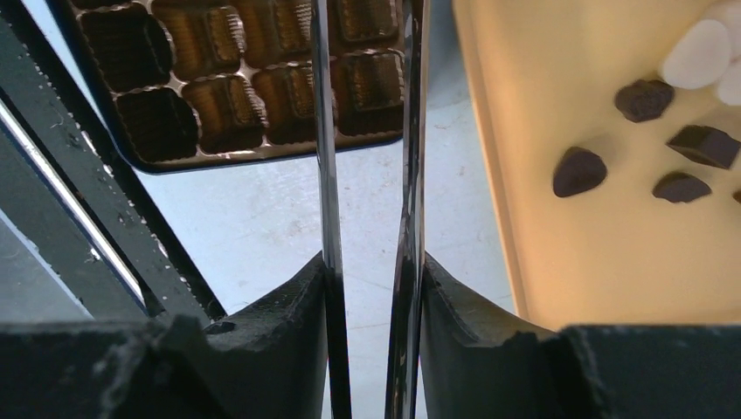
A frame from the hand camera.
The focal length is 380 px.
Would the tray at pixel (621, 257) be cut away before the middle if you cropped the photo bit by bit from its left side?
no

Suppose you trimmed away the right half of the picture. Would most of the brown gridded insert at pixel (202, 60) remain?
yes

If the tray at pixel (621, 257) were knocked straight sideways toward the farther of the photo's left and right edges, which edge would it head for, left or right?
left

